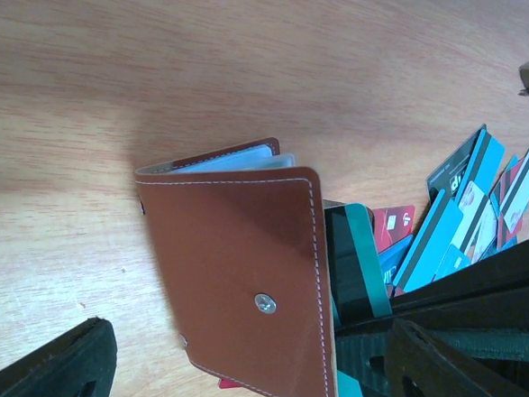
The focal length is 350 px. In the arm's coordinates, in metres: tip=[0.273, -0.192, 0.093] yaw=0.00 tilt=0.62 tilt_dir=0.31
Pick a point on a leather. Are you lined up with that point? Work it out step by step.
Leather: pixel (237, 235)
Spot straight below the gripper: (161, 256)
Offset right in the image ≈ 0.014 m
Offset up in the image ≈ 0.018 m
Image right, in the arm's axes = (cos(yaw), sin(yaw)) = (cos(0.00), sin(0.00)) = (1.000, 0.000)
Image up, in the arm's axes = (-sin(yaw), cos(yaw)) = (0.000, 1.000)
Move = offset right × image right + offset up × image up = 0.014 × (1.000, 0.000) + 0.018 × (0.000, 1.000) = (0.014, 0.018) m
New position = tip + move = (0.273, -0.192) + (0.014, 0.018) = (0.287, -0.174) m
Distance to move = √(0.014² + 0.018²) = 0.023 m
Lined up (within 0.02 m)? 0.023 ≥ 0.02, so no
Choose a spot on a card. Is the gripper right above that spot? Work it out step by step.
Card: pixel (393, 221)
Spot straight below the gripper: (161, 256)
Offset right in the image ≈ 0.181 m
Offset up in the image ≈ -0.017 m (measured parallel to the ground, though from here the point appears above the landing spot)
Image right, in the arm's axes = (cos(yaw), sin(yaw)) = (cos(0.00), sin(0.00)) = (1.000, 0.000)
Image up, in the arm's axes = (-sin(yaw), cos(yaw)) = (0.000, 1.000)
Move = offset right × image right + offset up × image up = 0.181 × (1.000, 0.000) + (-0.017) × (0.000, 1.000) = (0.181, -0.017) m
New position = tip + move = (0.273, -0.192) + (0.181, -0.017) = (0.454, -0.209) m
Distance to move = √(0.181² + (-0.017)²) = 0.182 m
Lined up (within 0.02 m)? 0.182 ≥ 0.02, so no
